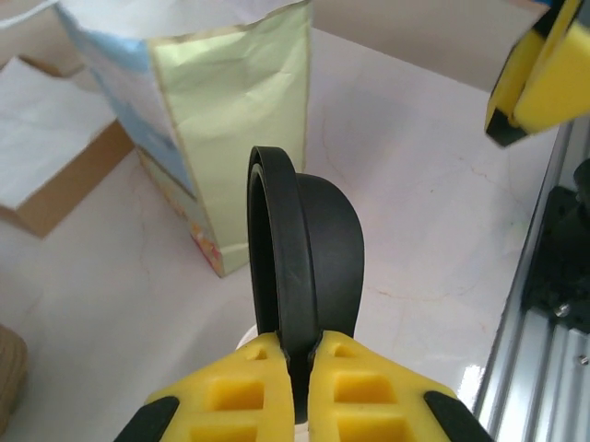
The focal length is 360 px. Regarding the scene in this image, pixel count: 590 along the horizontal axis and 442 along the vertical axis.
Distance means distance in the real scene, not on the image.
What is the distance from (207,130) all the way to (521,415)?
37.1 centimetres

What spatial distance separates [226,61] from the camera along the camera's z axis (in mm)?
206

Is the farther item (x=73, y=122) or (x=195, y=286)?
(x=73, y=122)

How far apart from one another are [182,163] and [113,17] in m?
0.20

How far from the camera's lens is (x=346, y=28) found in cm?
71.7

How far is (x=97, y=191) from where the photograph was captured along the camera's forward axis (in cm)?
45.4

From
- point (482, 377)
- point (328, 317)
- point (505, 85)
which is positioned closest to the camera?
point (328, 317)

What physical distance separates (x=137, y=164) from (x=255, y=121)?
0.962ft

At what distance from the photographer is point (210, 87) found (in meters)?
0.21

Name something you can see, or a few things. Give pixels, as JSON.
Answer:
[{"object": "black lid", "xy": [313, 262]}]

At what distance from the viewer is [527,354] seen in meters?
0.36

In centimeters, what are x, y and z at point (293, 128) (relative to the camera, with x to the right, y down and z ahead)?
(-0.2, -7.3, 28.8)

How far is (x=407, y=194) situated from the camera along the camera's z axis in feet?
1.56

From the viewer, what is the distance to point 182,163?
24.8 cm

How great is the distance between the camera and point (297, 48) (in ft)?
0.77

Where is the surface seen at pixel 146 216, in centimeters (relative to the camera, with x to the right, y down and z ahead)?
(-18.1, -0.4, 43.7)

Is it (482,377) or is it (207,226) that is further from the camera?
(482,377)

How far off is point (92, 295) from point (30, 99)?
11.75 inches
